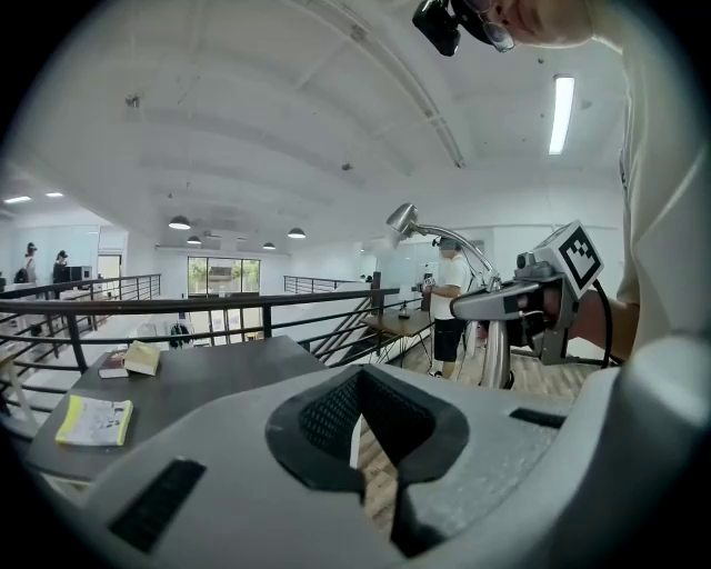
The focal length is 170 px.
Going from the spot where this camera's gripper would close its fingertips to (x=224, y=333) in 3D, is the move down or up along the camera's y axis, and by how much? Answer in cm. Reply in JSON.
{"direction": "down", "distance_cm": 33.1}

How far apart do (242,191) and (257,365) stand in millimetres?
5355

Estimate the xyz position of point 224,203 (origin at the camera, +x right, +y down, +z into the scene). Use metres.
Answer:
(-4.335, -2.637, 4.409)

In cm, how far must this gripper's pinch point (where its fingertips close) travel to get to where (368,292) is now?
190.4

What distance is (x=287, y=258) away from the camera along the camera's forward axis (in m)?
7.568

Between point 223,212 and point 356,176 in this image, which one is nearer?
point 356,176

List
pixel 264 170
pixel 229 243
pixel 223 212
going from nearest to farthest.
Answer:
1. pixel 264 170
2. pixel 223 212
3. pixel 229 243

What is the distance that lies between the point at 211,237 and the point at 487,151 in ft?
28.355

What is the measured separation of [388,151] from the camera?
286.5cm

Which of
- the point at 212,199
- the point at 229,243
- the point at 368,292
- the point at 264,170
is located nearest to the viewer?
the point at 368,292

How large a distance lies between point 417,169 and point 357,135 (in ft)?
5.435

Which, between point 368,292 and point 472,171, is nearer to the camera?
point 368,292

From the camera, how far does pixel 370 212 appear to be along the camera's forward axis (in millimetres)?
4356

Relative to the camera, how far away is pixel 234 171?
3.178 meters

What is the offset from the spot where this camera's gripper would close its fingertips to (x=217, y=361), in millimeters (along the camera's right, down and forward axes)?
(-768, 377, 603)

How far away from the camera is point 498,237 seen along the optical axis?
2.425 m

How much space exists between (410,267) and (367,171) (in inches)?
130.14

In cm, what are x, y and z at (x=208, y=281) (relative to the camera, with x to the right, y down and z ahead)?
(-666.6, -7.4, 613.2)

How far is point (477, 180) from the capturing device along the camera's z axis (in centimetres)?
252.4

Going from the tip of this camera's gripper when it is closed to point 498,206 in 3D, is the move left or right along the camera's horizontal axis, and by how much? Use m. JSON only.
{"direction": "right", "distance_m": 2.559}

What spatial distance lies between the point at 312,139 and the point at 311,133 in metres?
0.151

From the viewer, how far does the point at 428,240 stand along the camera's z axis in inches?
198.86

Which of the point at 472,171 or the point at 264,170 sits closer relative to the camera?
the point at 472,171

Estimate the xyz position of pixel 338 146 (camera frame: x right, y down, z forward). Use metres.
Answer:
(-0.358, -2.789, 2.830)

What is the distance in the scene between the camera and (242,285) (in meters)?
7.134

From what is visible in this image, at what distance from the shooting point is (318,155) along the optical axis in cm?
310.0

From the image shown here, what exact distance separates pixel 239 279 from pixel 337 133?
7.309 metres
